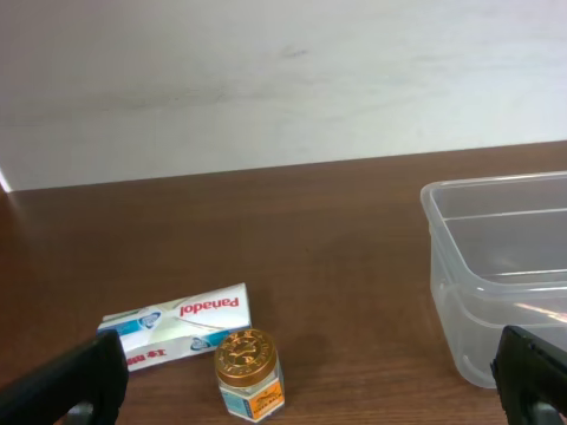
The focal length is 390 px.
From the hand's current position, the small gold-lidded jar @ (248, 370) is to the left.
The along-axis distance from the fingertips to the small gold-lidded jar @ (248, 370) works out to 97mm.
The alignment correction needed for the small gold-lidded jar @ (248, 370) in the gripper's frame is 40mm left and 117mm down.
